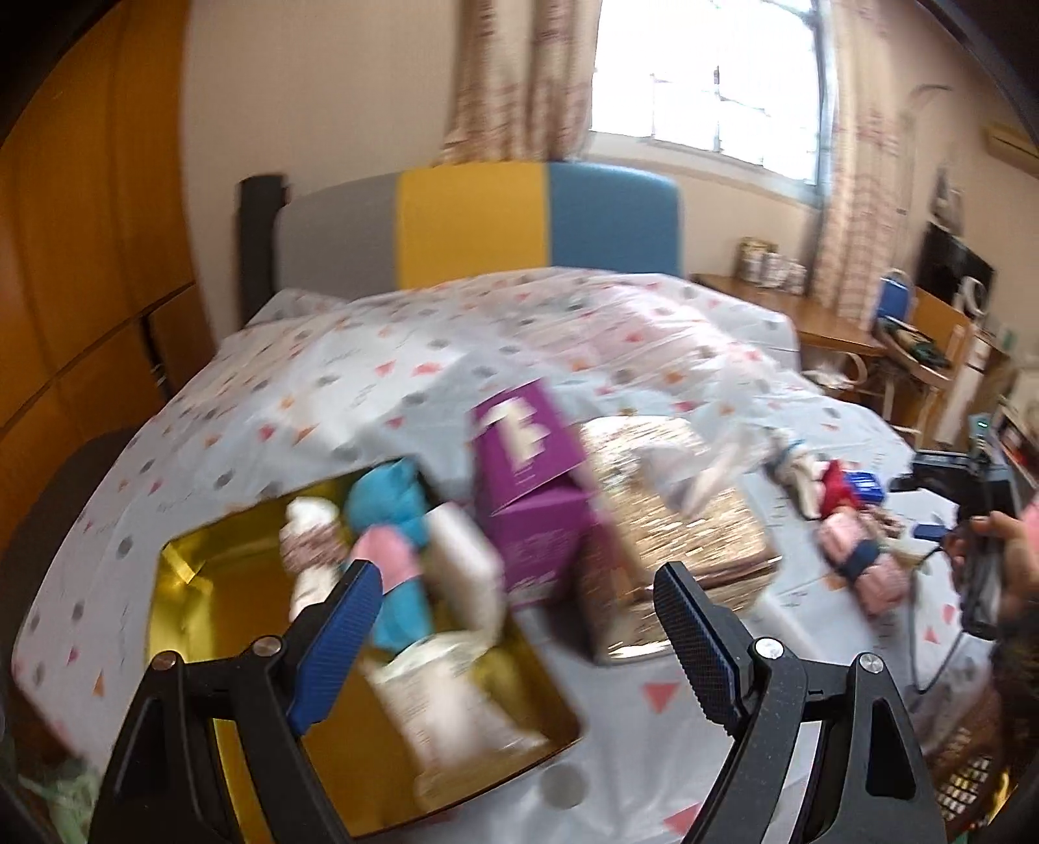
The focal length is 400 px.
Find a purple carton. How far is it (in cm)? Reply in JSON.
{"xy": [532, 502], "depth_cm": 22.2}
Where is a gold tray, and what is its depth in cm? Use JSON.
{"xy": [221, 584], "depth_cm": 28.4}
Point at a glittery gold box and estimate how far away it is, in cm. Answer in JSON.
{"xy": [726, 549], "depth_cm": 21.2}
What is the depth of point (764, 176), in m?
1.027
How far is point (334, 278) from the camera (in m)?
0.903
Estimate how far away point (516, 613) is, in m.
0.287
